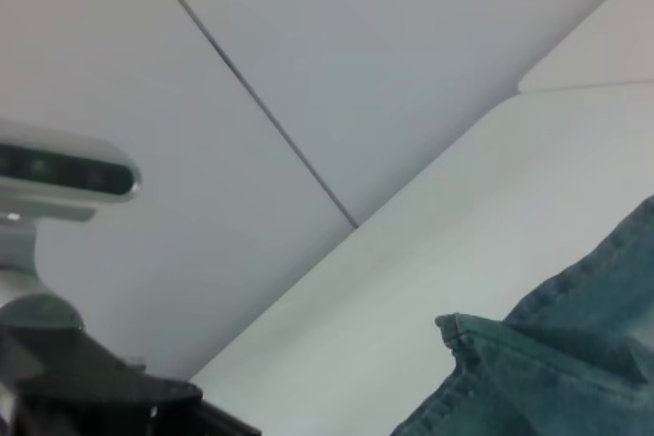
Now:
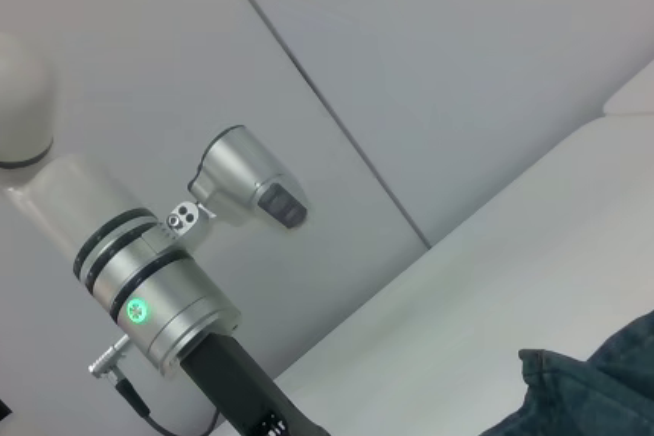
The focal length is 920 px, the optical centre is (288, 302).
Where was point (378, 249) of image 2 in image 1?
[308, 230]
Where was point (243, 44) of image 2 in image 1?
[165, 31]
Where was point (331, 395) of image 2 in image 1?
[266, 372]
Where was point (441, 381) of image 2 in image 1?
[370, 351]
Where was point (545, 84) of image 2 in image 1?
[461, 65]
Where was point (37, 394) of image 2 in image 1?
out of view
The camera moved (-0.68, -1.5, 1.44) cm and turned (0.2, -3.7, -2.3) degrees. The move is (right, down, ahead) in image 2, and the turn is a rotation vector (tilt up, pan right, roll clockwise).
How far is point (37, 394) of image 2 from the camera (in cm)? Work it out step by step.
Match in image 1: out of view, so can't triangulate
Estimated depth: about 83.5 cm
